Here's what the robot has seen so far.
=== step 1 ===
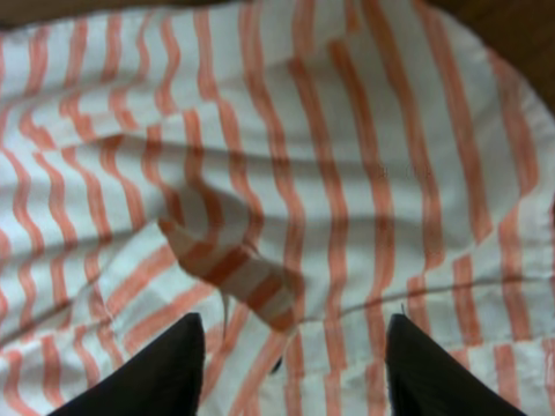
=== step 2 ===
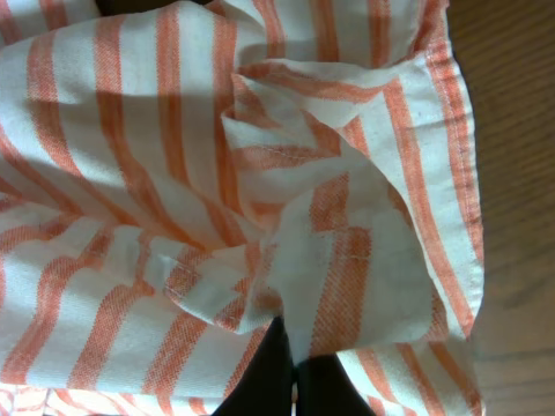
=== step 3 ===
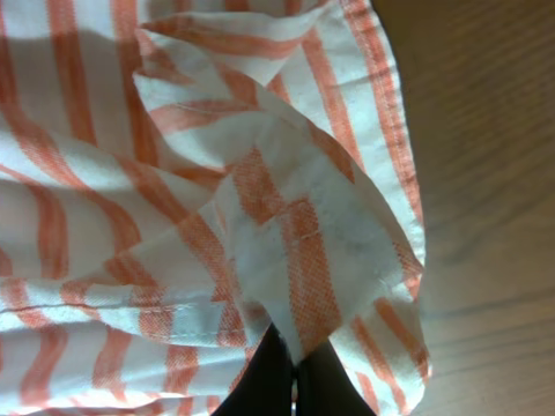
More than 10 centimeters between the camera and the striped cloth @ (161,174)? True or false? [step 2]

True

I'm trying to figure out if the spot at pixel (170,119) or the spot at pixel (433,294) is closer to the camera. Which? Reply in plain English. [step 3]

Between the spot at pixel (170,119) and the spot at pixel (433,294), the one closer to the camera is the spot at pixel (170,119).

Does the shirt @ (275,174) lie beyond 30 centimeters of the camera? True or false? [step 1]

False

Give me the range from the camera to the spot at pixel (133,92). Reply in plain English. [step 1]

The photo places the spot at pixel (133,92) at a depth of 18.7 centimeters.

